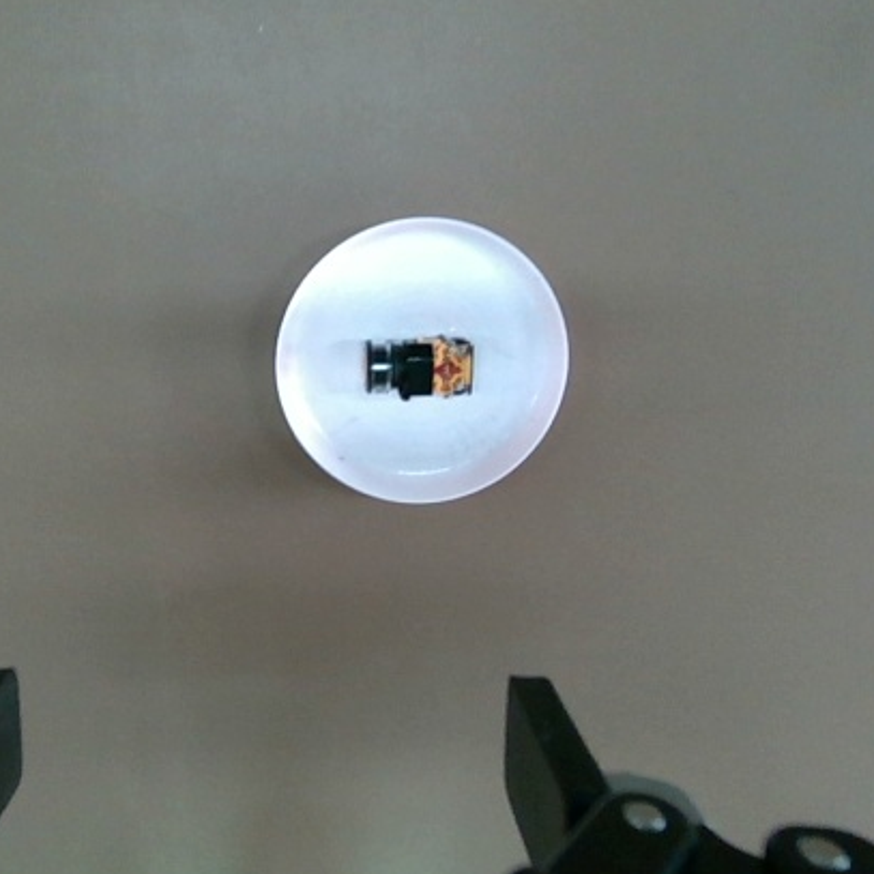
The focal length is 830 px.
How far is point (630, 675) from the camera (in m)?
0.596
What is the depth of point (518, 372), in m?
0.538
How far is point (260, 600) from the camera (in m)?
0.584
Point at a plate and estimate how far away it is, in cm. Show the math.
Position in the image: (428, 310)
Opposite edges: (275, 359), (567, 359)
Span in the image = 567 - 275 = 292 px
Actual span ≈ 18.5 cm
Distance = focal length * actual span / span in the image = 830 * 18.5 / 292 = 52.6 cm
